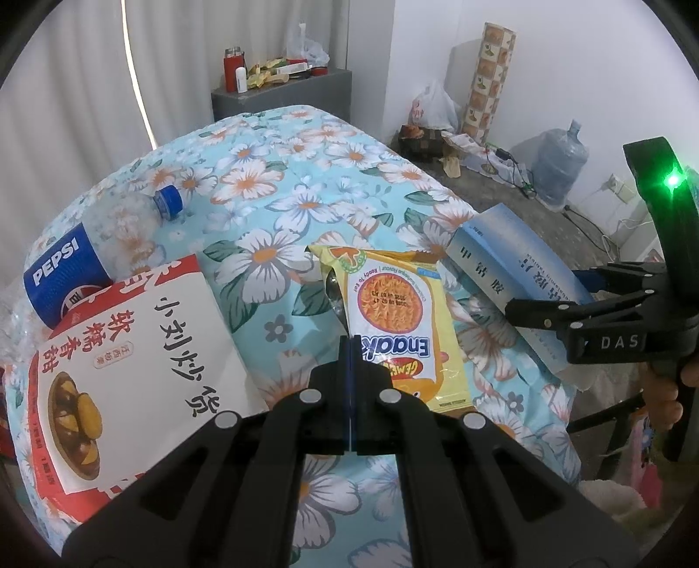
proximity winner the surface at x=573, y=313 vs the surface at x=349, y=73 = The surface at x=573, y=313
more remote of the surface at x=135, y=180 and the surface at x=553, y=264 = The surface at x=135, y=180
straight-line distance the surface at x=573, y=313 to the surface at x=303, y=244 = 18.5 cm
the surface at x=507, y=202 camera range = 105.6 cm
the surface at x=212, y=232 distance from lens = 20.7 cm
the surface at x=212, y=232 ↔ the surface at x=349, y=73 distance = 114.2 cm
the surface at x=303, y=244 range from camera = 19.8 cm
